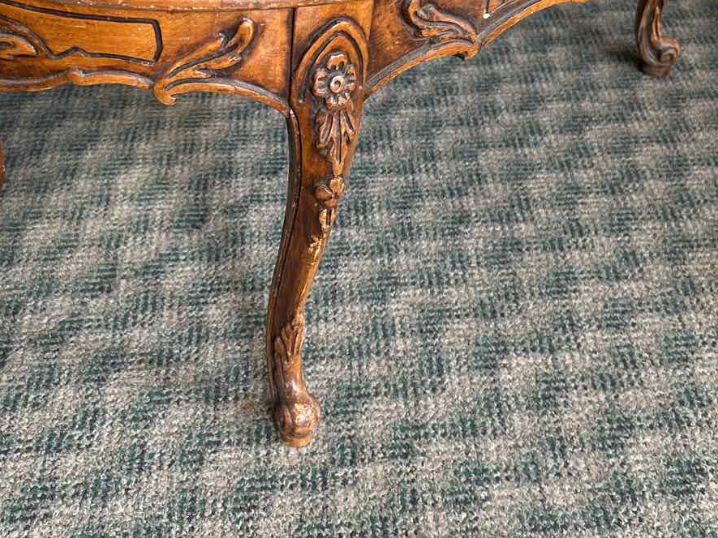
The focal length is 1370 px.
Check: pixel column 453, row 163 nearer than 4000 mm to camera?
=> yes
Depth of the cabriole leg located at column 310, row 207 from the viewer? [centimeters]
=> 131.9
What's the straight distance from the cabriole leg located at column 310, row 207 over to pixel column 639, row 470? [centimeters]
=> 46.8
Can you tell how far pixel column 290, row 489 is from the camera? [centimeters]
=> 143.3
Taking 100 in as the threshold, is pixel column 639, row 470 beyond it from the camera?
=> no
